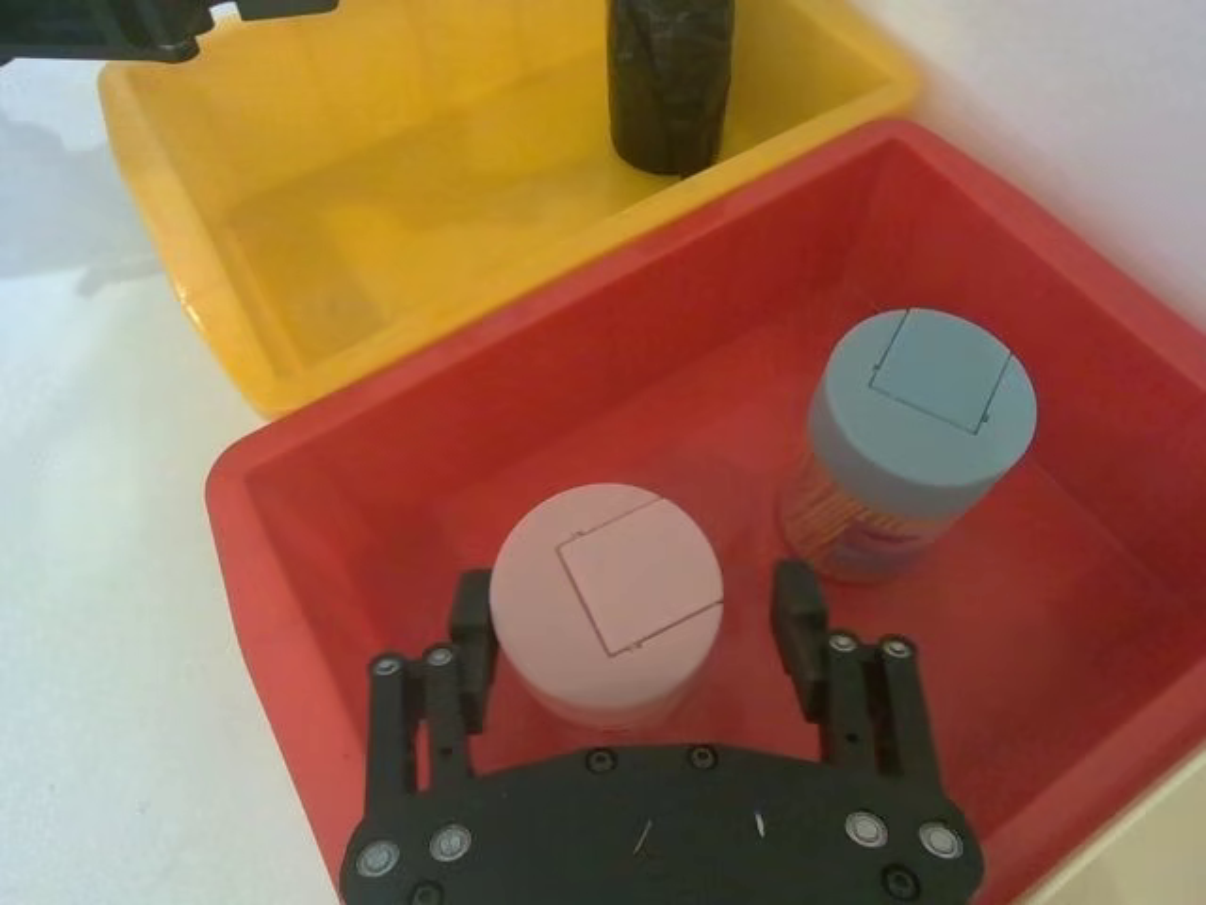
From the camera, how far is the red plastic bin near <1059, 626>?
22.1 cm
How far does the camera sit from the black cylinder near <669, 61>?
26.2 cm
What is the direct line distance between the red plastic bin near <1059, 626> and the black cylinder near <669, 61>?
22.7 cm
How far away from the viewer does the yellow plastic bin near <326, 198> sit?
31.6 cm
